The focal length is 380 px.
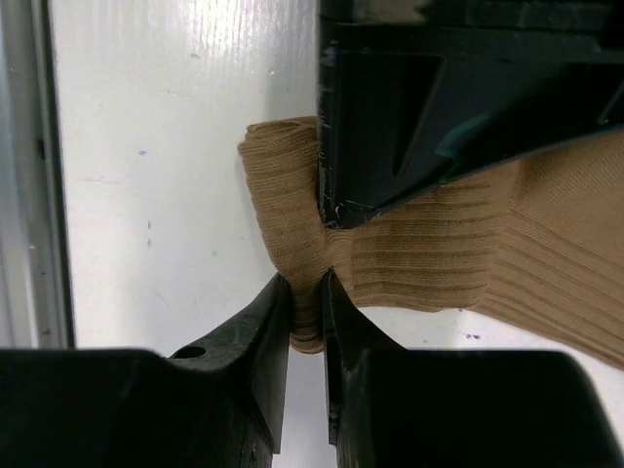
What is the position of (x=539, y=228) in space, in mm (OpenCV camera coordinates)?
(91, -1, 157)

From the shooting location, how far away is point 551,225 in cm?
15.6

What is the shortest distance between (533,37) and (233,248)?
0.13 m

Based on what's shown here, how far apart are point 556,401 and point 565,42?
6.1cm

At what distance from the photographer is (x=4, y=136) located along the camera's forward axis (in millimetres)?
144

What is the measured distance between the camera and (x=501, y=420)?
30 mm

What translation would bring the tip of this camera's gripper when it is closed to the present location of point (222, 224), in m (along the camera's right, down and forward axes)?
(-0.035, -0.021, 0.008)

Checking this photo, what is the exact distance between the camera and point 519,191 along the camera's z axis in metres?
0.15

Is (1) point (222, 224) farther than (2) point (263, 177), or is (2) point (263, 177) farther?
(1) point (222, 224)

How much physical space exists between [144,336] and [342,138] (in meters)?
0.13

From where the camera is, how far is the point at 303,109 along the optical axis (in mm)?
144

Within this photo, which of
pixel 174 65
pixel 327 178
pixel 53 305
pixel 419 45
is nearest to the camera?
pixel 419 45

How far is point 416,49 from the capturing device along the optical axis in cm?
6.7

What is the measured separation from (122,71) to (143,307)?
0.318 ft

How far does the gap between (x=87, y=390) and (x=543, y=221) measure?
0.17m

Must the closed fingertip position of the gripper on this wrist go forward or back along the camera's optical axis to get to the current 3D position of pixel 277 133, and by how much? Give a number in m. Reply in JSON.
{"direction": "back", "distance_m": 0.029}

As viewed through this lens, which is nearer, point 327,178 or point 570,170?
point 327,178

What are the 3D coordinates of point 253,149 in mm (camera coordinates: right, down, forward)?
(-21, -26, 122)

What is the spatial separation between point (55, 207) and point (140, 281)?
0.148 feet

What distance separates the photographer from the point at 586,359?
0.591 feet

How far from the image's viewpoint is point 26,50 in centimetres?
13.7

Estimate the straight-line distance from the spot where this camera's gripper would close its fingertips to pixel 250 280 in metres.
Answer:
0.03

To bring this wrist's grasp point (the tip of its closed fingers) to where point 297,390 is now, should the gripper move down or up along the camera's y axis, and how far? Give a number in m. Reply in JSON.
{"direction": "down", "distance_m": 0.058}

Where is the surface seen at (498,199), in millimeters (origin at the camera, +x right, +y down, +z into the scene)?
(68, -12, 145)

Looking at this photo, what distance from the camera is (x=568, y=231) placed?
0.16m

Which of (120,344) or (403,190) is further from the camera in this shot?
(120,344)

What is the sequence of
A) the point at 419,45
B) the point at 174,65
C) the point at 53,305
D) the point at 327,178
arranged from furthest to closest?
1. the point at 53,305
2. the point at 174,65
3. the point at 327,178
4. the point at 419,45
